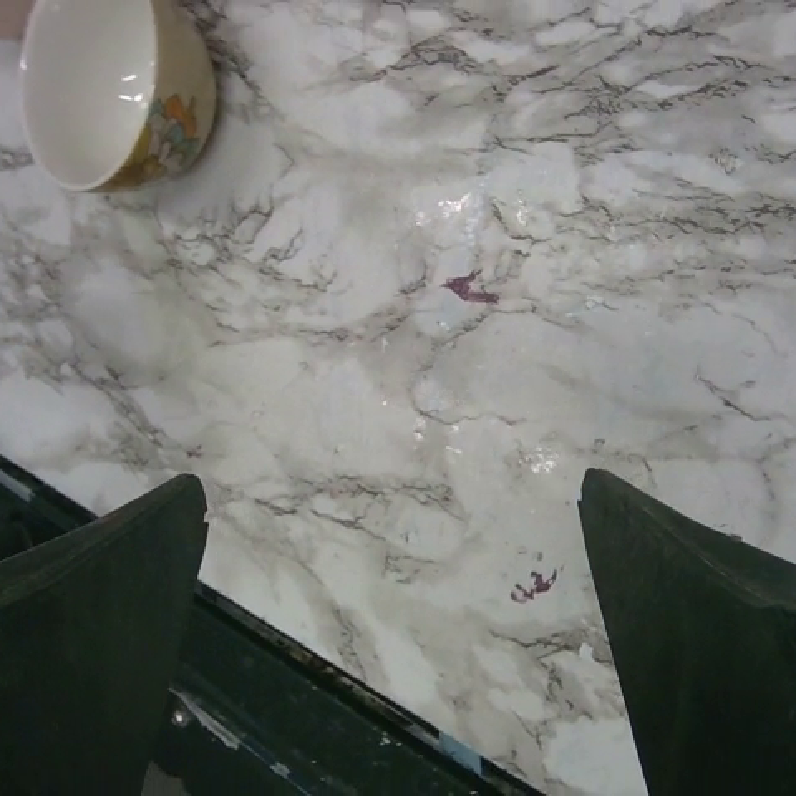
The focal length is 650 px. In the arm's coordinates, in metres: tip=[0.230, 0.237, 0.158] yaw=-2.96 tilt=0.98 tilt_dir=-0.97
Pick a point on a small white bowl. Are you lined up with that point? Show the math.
Small white bowl: pixel (120, 95)
Spot straight below the gripper: (582, 442)
Gap right in the picture ≈ -0.265 m
Gap up in the picture ≈ 0.199 m
Picture right, in the arm's axes = (cos(yaw), sin(yaw)) = (cos(-2.96), sin(-2.96)) = (-0.984, -0.181)
Picture up, in the arm's axes = (-sin(yaw), cos(yaw)) = (0.181, -0.984)
Move = gap right * picture right + gap up * picture up = -0.265 * (-0.984, -0.181) + 0.199 * (0.181, -0.984) = (0.297, -0.148) m
Target = tip + move = (0.230, 0.237) + (0.297, -0.148) = (0.527, 0.089) m
Length of the move = sqrt(0.297^2 + (-0.148)^2) = 0.332 m
Lined up (within 0.02 m)? 0.332 >= 0.02, so no
